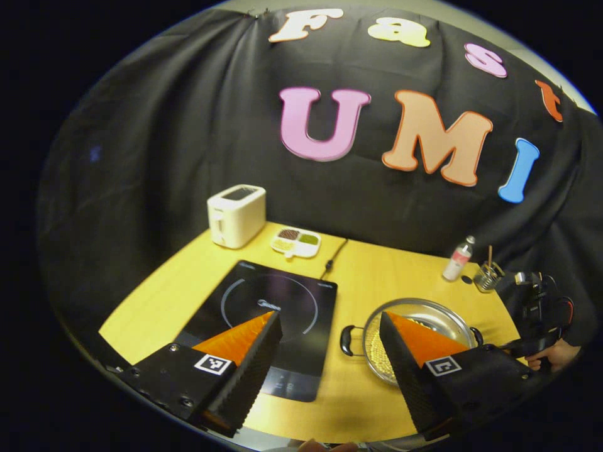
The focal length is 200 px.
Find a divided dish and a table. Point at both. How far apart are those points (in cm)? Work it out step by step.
Divided dish: at (295, 242), depth ≈ 66.4 cm
Table: at (394, 276), depth ≈ 59.3 cm
Difference across the image ≈ 33.9 cm
Depth difference = 66.4 - 59.3 = 7.1 cm
Straight-line distance = √(difference across the image² + depth difference²) = √(33.9² + 7.1²) = 34.6 cm
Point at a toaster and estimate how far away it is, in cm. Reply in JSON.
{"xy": [236, 215], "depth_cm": 52.2}
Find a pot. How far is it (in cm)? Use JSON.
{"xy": [447, 325], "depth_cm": 34.6}
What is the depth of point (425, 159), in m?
0.545
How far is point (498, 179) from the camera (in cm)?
51.8
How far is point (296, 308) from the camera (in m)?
0.376
